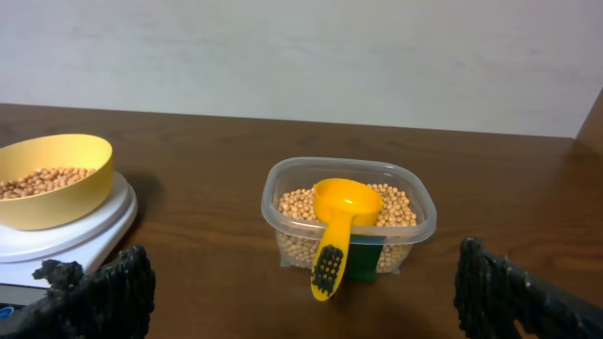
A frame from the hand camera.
Q1. Quick one: fingertip distance to the bowl at <54, 177>?
A1. 34.7 cm

Q2. tcp to the tub at <399, 206> along the approach axis, how far
A2. 19.4 cm

Q3. would 10 cm of forward travel leave the gripper short of the scale at <65, 229>
A3. yes

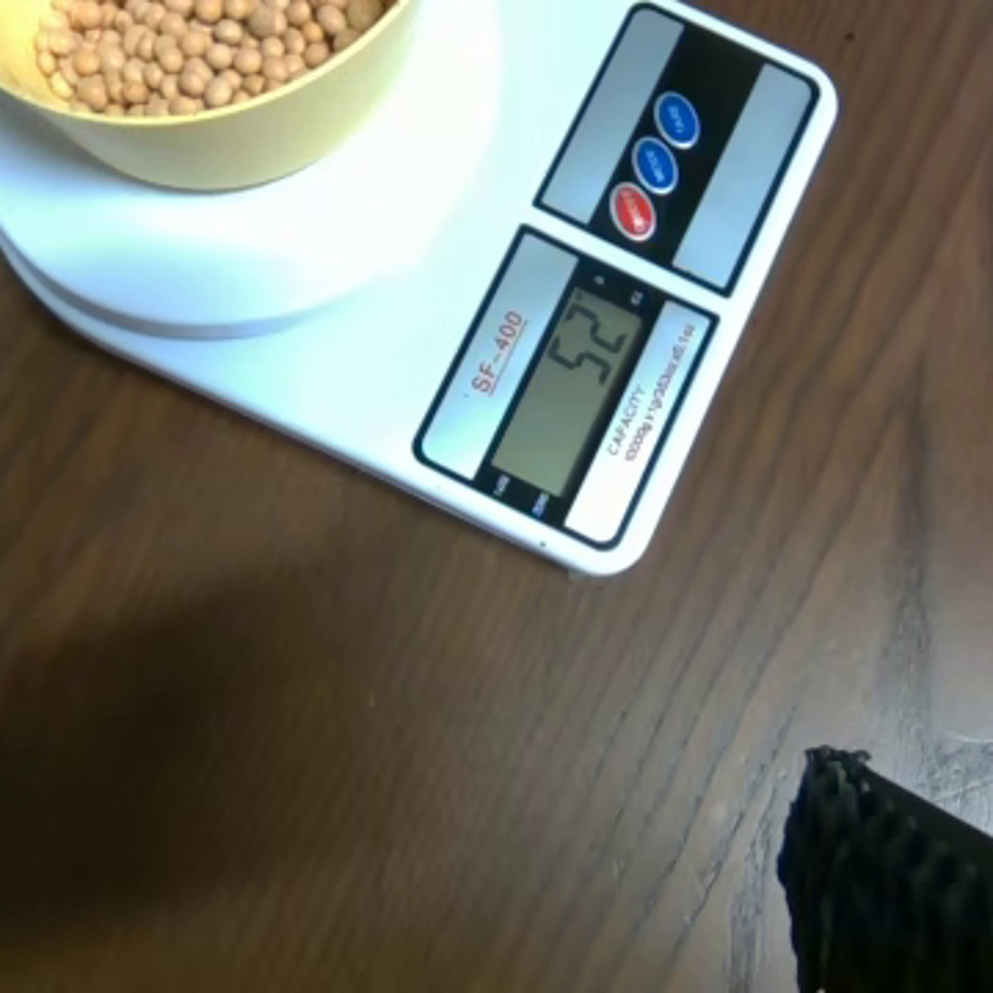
Q4. Quick one: fingertip distance to the pale-yellow bowl at <233, 125>?
A4. 13.9 cm

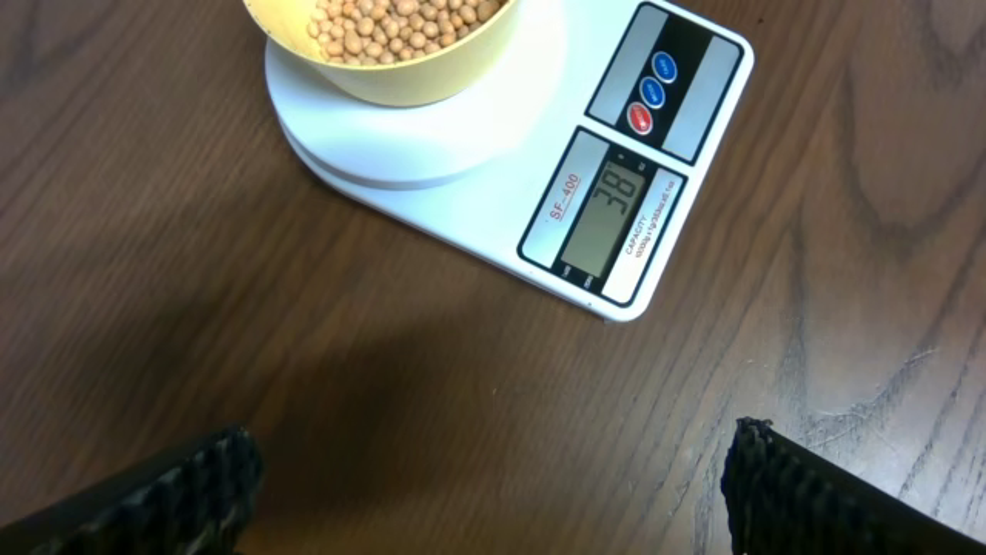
Q5. Quick one: fingertip distance to the blue button at <663, 67>?
A5. 20.8 cm

